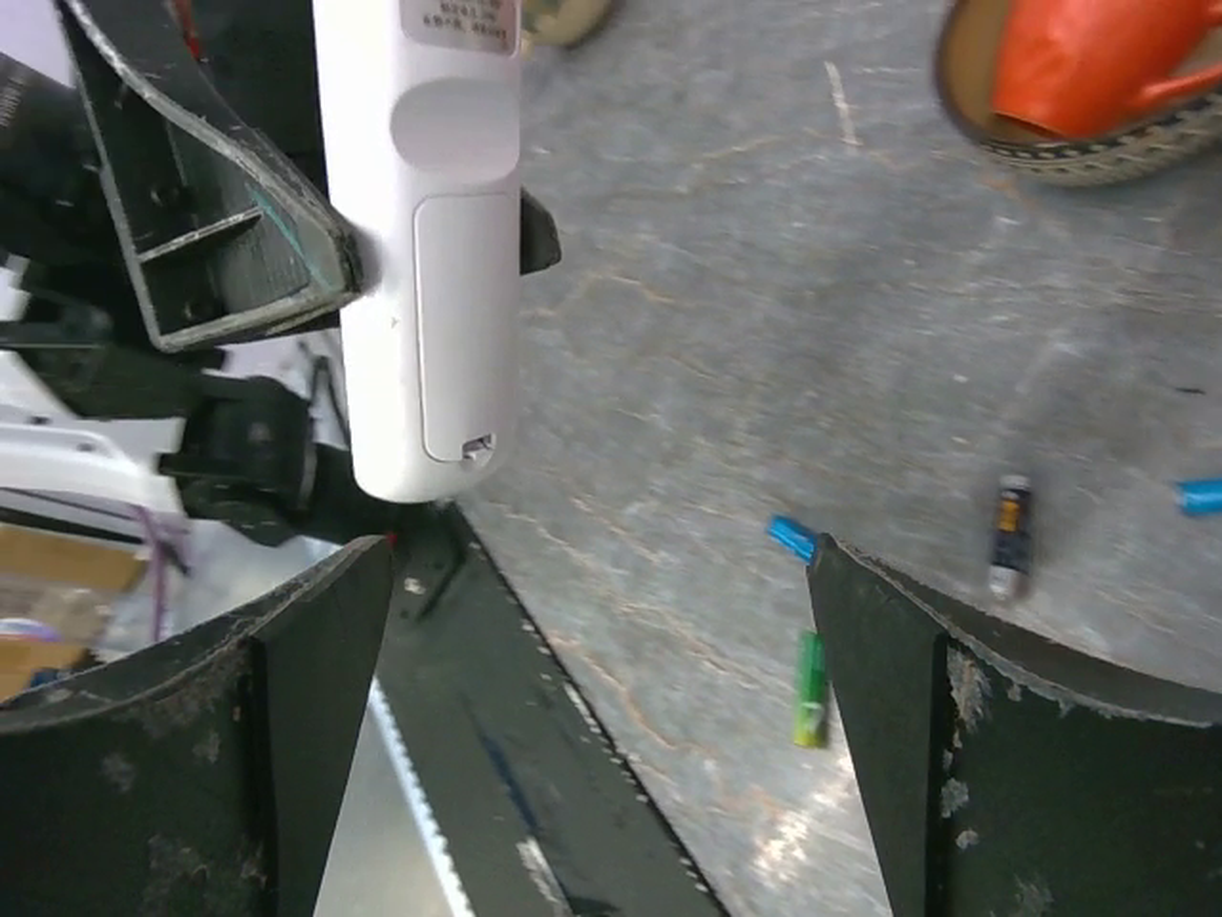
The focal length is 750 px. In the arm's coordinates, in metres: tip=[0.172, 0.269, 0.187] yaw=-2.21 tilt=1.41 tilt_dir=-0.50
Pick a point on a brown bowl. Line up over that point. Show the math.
Brown bowl: at (1186, 128)
Going straight down, the gripper lands at: (916, 675)
Error right in the picture ≈ 0.129 m
Error up in the picture ≈ 0.135 m
Picture right, in the arm's axes = (cos(yaw), sin(yaw)) = (cos(-2.21), sin(-2.21)) = (-0.597, -0.803)
Picture up, in the arm's axes = (-sin(yaw), cos(yaw)) = (0.803, -0.597)
Move = error right × picture right + error up × picture up = 0.129 × (-0.597, -0.803) + 0.135 × (0.803, -0.597) = (0.031, -0.184) m
New position = tip + move = (0.172, 0.269) + (0.031, -0.184) = (0.203, 0.085) m
Distance to move = √(0.031² + (-0.184)²) = 0.187 m
Lined up to begin with (within 0.02 m)? 0.187 ≥ 0.02, so no
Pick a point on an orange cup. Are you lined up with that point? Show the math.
Orange cup: at (1089, 67)
Going straight down, the gripper lands at: (916, 675)
Error right in the picture ≈ 0.115 m
Error up in the picture ≈ 0.171 m
Picture right, in the arm's axes = (cos(yaw), sin(yaw)) = (cos(-2.21), sin(-2.21)) = (-0.597, -0.803)
Picture up, in the arm's axes = (-sin(yaw), cos(yaw)) = (0.803, -0.597)
Move = error right × picture right + error up × picture up = 0.115 × (-0.597, -0.803) + 0.171 × (0.803, -0.597) = (0.069, -0.194) m
New position = tip + move = (0.172, 0.269) + (0.069, -0.194) = (0.241, 0.075) m
Distance to move = √(0.069² + (-0.194)²) = 0.206 m
Lined up (within 0.02 m)? 0.206 ≥ 0.02, so no
